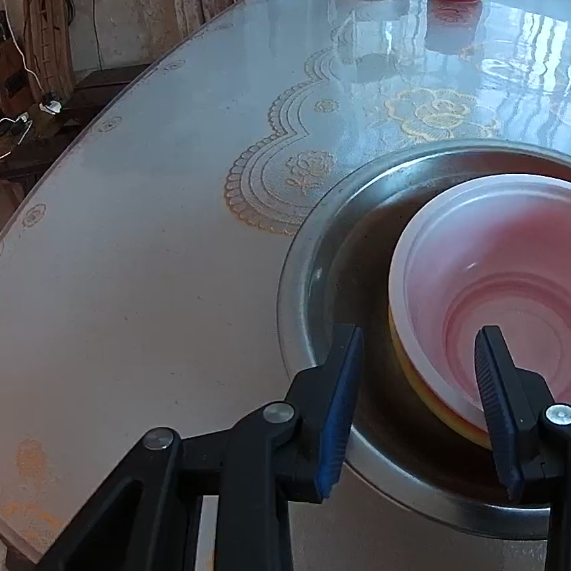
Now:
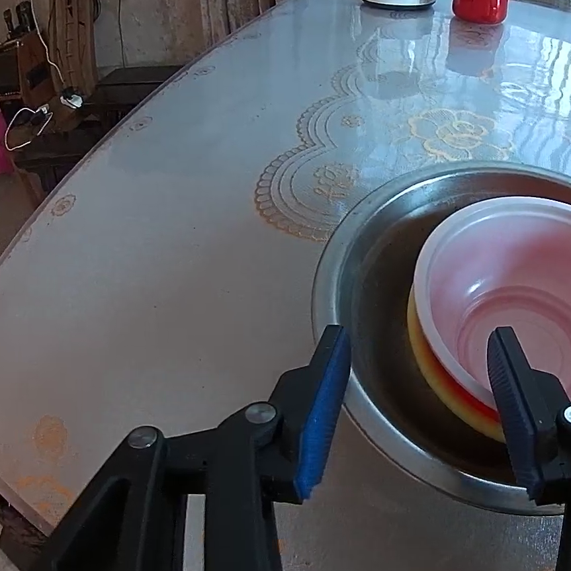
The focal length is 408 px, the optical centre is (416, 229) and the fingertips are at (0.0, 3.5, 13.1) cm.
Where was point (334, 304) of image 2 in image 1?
[302, 307]
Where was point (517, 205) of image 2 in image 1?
[504, 184]
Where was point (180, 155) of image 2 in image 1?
[149, 153]
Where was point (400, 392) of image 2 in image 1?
[386, 403]
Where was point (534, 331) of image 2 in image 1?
[530, 323]
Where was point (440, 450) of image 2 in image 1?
[429, 469]
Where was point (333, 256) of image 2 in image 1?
[300, 252]
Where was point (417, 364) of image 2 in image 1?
[401, 368]
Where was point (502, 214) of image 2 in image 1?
[489, 194]
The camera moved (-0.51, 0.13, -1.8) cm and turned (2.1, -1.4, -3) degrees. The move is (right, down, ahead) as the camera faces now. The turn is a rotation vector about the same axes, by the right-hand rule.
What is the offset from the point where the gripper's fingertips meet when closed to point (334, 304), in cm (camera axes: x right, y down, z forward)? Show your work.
Same point in image 1: (302, 307)
Lens distortion: small
Corrected for the turn = (302, 307) rotated by (-2.1, 1.4, 3) degrees = (308, 316)
Parallax in x = 308 - 334 = -26 px
Pixels from centre = 308 - 416 = -108 px
Depth = (focal length * move right - pixels from centre * move ahead) / parallax = (408 * (-0.51) - (-108) * (-1.8)) / (-26) = (-208.08 - 194.4) / (-26) = -402.48 / (-26) = 15.5 cm
Right of the camera = (x - centre x) * depth / focal length = (334 - 416) * 15.5 / 408 = -3.1 cm
Down from the camera = (y - centre y) * depth / focal length = (304 - 229) * 15.5 / 408 = 2.8 cm
From the fingertips = (right, down, depth) - fingertips = (-3.1, 2.8, 15.5) - (0.0, 3.5, 13.1) = (-3.1, -0.7, 2.4) cm
Between the fingers? no
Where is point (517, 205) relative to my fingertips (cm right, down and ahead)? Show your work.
Same point in image 1: (504, 184)
Lens distortion: small
Corrected for the turn = (504, 184) rotated by (-2.1, 1.4, 3) degrees = (516, 204)
Parallax in x = 516 - 517 = -1 px, too small to triangulate
Depth by eye ≈ 18.8 cm
Right of the camera = (x - centre x) * depth / focal length = (517 - 416) * 18.8 / 408 = 4.7 cm
Down from the camera = (y - centre y) * depth / focal length = (205 - 229) * 18.8 / 408 = -1.1 cm
From the fingertips = (right, down, depth) - fingertips = (4.7, -1.1, 18.8) - (0.0, 3.5, 13.1) = (4.7, -4.6, 5.7) cm
Between the fingers? no
